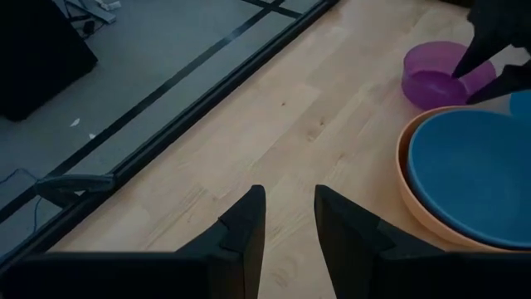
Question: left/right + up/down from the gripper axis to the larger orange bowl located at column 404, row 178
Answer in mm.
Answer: 137 right / 70 down

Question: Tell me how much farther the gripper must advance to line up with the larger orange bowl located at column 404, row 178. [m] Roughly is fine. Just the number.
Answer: 0.17

